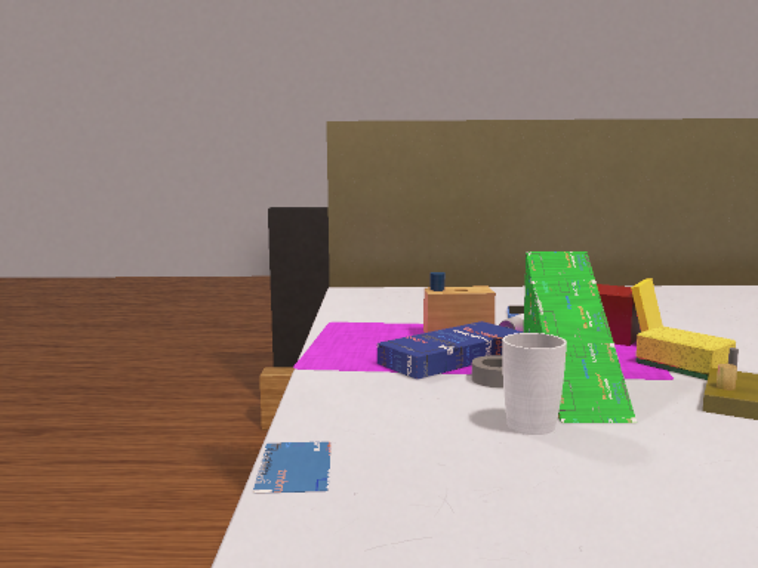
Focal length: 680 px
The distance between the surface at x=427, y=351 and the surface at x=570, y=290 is 0.165 meters.
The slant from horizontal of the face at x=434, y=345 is 2°.
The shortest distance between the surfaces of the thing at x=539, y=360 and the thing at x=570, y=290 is 0.007 meters.
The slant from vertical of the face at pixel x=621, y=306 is 0°.
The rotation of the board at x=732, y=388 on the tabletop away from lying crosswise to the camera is 61°.
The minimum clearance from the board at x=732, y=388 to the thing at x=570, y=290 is 0.071 meters.
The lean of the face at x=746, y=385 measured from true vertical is 90°.
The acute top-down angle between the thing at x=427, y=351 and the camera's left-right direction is 37°.
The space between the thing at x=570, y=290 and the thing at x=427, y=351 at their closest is 0.035 meters.
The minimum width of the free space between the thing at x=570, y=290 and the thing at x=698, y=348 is 0.065 meters.
